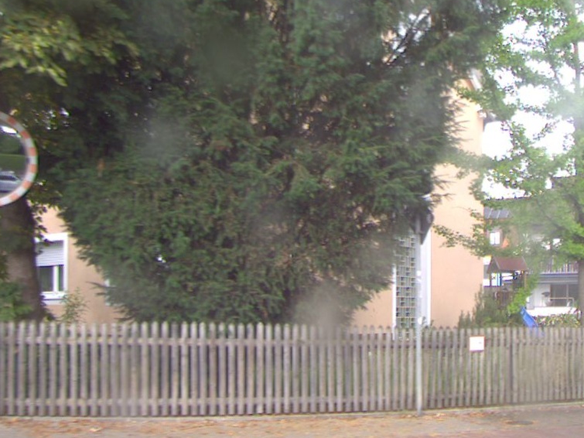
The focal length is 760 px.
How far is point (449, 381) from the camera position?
9493mm

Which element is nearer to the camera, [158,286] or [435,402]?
[158,286]

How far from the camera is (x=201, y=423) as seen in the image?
787cm

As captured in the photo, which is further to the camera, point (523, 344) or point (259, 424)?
point (523, 344)

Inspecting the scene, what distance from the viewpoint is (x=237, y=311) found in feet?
28.7

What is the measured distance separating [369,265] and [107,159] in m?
3.22

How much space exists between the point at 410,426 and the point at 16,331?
4.33 metres

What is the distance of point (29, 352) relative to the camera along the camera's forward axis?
9414mm

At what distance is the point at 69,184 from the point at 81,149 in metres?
0.41

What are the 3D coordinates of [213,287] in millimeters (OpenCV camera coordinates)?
(-879, 749, 8580)

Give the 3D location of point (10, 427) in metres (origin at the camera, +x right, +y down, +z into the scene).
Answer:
(-2.80, 1.99, 7.55)

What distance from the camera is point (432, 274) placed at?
20.2 m

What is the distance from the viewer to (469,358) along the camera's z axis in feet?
31.5

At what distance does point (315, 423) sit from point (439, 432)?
135 centimetres

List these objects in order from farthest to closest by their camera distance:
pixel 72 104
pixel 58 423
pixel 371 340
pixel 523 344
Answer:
pixel 523 344 → pixel 371 340 → pixel 72 104 → pixel 58 423

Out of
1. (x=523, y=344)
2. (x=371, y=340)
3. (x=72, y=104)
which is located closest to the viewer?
(x=72, y=104)

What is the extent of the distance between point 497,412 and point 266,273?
129 inches

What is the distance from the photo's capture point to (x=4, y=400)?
26.7 feet

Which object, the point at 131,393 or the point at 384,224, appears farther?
the point at 384,224

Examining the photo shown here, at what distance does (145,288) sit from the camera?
28.2 ft

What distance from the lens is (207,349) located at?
844 cm

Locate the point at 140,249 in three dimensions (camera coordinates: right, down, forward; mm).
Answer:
(-1661, 335, 8459)

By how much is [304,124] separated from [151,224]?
2956 millimetres
